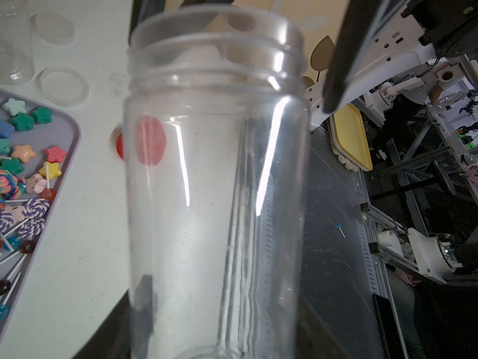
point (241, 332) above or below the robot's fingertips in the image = below
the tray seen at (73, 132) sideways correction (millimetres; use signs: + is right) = -212
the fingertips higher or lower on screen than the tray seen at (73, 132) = lower
